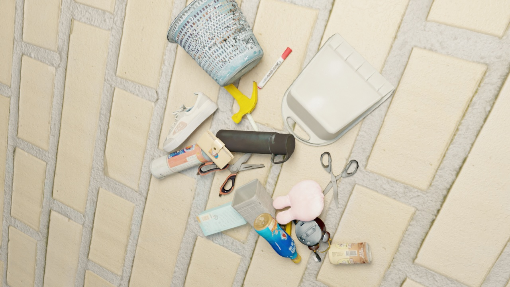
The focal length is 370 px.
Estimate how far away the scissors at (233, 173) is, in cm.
115.9
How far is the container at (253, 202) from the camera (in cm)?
111.5
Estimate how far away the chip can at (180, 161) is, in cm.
120.7
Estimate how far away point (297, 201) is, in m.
1.051
